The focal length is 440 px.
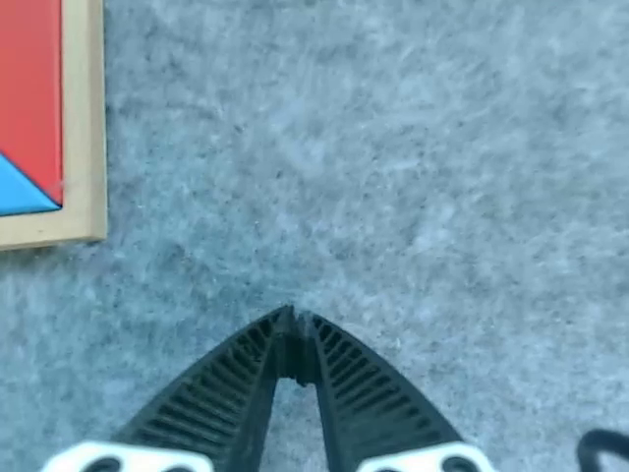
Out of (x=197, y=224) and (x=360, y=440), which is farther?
(x=197, y=224)

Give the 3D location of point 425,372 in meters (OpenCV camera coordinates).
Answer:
(0.029, 0.040, 0.130)

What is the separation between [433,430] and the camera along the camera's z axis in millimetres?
84

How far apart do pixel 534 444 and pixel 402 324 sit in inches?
1.91

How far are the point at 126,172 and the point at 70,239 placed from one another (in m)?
0.027

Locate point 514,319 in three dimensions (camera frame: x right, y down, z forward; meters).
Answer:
(0.055, 0.024, 0.130)

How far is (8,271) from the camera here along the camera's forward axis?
0.143 m

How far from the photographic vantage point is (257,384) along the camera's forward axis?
97 millimetres

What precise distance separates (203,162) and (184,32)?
0.047 meters

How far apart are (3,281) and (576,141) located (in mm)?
185

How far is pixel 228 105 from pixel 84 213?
0.056 metres

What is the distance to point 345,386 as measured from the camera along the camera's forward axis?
95 millimetres

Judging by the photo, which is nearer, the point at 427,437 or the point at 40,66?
the point at 427,437

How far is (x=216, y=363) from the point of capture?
0.327ft

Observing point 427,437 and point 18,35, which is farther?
point 18,35

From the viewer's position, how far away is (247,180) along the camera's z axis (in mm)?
141

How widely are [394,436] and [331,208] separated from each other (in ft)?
0.237

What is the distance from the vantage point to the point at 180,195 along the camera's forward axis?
14.2 centimetres

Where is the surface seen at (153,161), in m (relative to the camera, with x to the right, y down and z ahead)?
(-0.056, -0.024, 0.145)

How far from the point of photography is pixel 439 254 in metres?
0.133

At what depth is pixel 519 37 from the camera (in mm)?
141
